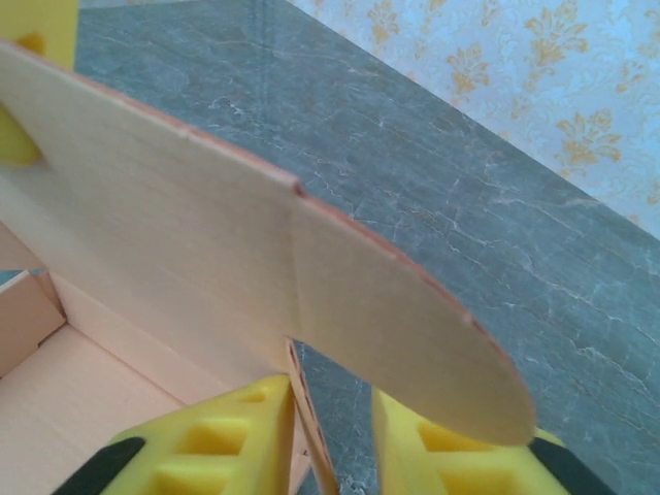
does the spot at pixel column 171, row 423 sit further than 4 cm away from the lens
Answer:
yes
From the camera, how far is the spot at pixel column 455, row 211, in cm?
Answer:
Around 31.8 cm.
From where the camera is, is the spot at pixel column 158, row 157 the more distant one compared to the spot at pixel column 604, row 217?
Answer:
no
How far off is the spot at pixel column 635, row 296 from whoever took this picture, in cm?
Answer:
The spot at pixel column 635, row 296 sits about 28.1 cm away.
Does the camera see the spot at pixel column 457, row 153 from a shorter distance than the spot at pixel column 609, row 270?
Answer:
no
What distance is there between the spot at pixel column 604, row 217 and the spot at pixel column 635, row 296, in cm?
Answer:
Just about 8.5 cm.
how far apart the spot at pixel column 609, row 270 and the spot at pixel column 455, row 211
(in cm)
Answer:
I'd say 11.9 cm.
